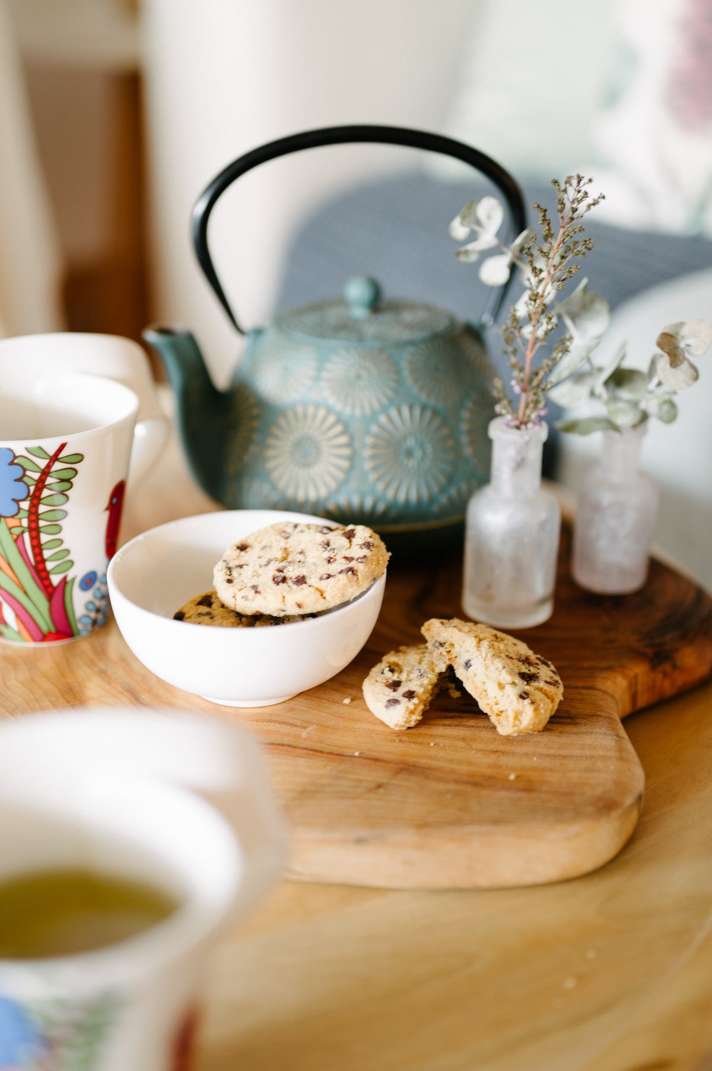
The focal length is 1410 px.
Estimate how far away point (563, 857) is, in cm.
52.6
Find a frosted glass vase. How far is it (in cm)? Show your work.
Location: (512, 535)
Endpoints: (505, 627), (518, 430)
Apparent size = sqrt((518 - 505)^2 + (627 - 430)^2) = 197 px
True size: about 9.0 cm
Depth = focal length * true size / apparent size = 1410 * 9.0 / 197 = 64.4 cm
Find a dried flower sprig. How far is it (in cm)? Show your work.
Location: (537, 295)
Endpoints: (540, 423), (553, 181)
Apparent size = sqrt((553 - 540)^2 + (423 - 181)^2) = 242 px
True size: about 10.7 cm
Depth = focal length * true size / apparent size = 1410 * 10.7 / 242 = 62.3 cm
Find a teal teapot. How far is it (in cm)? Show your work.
Location: (343, 387)
Endpoints: (333, 515), (362, 126)
Apparent size = sqrt((362 - 333)^2 + (515 - 126)^2) = 390 px
True size: about 18.7 cm
Depth = focal length * true size / apparent size = 1410 * 18.7 / 390 = 67.6 cm
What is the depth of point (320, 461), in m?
0.675
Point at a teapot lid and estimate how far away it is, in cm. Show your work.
Location: (367, 318)
Endpoints: (277, 316), (457, 320)
Apparent size = sqrt((457 - 277)^2 + (320 - 316)^2) = 180 px
True size: about 8.9 cm
Depth = focal length * true size / apparent size = 1410 * 8.9 / 180 = 69.7 cm
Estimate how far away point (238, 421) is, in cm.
70.2
